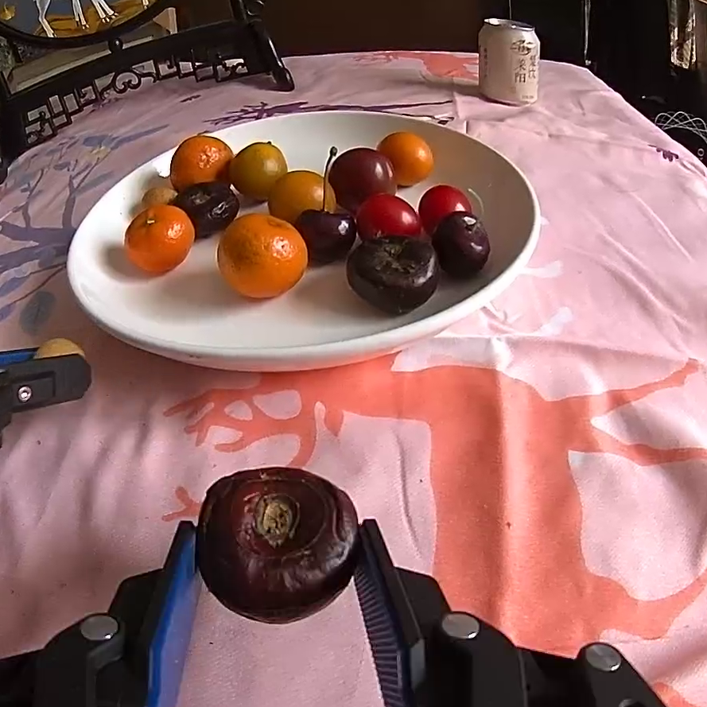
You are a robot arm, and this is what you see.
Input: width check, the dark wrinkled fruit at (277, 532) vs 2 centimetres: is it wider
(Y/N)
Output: Y
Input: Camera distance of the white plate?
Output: About 23.3 centimetres
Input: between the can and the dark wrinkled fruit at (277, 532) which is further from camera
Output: The can
